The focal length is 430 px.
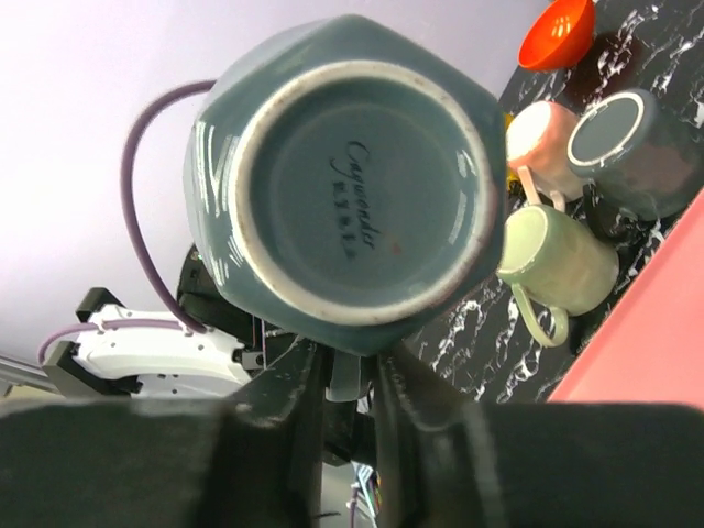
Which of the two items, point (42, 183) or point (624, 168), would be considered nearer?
point (624, 168)

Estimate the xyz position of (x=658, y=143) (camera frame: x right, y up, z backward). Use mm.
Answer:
(240, 100, -339)

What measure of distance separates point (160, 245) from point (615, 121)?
26.40 inches

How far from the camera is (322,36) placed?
0.083 m

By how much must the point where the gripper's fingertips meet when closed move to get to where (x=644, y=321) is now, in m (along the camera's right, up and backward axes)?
(0.241, -0.025, -0.206)

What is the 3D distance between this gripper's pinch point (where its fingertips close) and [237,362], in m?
0.246

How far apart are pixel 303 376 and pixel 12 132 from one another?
780 millimetres

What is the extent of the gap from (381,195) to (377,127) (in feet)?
0.041

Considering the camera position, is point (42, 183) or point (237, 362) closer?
point (237, 362)

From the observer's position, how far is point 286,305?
0.269 feet

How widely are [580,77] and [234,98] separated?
635mm

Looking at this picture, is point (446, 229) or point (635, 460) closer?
point (635, 460)

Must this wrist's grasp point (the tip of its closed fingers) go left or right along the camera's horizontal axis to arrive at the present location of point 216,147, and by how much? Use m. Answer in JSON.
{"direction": "left", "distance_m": 0.025}

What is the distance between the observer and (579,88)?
0.568 meters

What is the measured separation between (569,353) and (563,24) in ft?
1.520

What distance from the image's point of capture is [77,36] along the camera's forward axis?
62.2 centimetres

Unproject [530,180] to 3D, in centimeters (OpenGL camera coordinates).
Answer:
(18.8, 9.5, -46.4)

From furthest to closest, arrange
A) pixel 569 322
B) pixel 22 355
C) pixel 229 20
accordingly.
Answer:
pixel 22 355
pixel 229 20
pixel 569 322

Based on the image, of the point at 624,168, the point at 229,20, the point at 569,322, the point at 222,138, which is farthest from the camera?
the point at 229,20

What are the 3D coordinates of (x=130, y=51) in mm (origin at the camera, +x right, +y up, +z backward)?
(-341, 328, -642)

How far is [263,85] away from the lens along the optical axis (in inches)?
3.16

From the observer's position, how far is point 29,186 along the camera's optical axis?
66.6 cm

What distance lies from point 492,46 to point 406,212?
2.645ft

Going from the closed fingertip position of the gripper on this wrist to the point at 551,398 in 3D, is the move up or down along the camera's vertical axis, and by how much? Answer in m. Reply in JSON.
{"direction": "down", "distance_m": 0.099}

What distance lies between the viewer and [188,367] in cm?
39.0

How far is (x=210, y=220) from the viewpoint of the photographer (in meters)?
0.083

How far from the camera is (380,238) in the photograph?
0.270 ft
